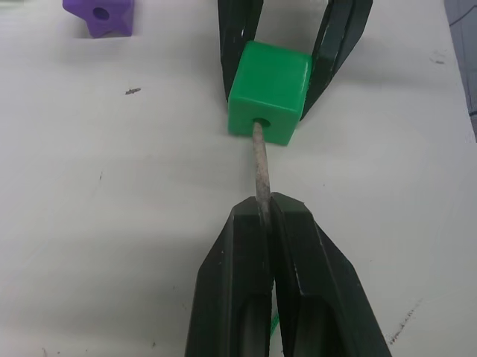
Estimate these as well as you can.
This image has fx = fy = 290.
How wide does the lime green block at 272,77 measure? Round it.
3 cm
I want to know how far the purple block at 105,16 is from the camera.
a) 8 cm
b) 4 cm
c) 26 cm
d) 14 cm
d)
